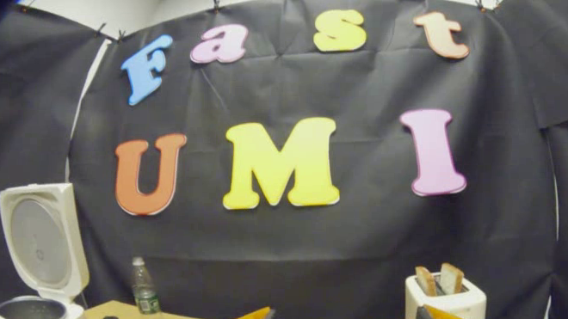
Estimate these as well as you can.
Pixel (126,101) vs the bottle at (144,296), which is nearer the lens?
bottle at (144,296)

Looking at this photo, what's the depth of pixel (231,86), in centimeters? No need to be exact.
97

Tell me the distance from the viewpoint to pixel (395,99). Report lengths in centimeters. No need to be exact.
82

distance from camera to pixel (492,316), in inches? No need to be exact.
21

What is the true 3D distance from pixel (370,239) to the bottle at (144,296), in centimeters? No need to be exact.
65

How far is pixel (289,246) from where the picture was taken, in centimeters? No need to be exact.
74

